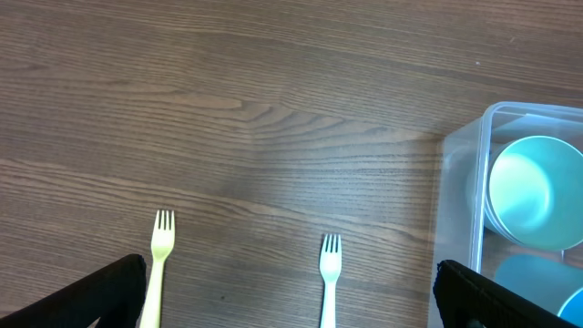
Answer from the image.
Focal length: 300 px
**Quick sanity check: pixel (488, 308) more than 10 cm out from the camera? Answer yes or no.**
no

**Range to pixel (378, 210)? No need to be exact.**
36 cm

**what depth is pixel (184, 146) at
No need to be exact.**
36 cm

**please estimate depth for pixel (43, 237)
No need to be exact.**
34 cm

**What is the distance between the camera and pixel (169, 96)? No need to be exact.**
37 cm

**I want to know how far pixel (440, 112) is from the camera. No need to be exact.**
38 cm

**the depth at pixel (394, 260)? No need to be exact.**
36 cm

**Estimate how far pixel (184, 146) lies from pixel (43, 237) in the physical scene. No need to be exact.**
19 cm

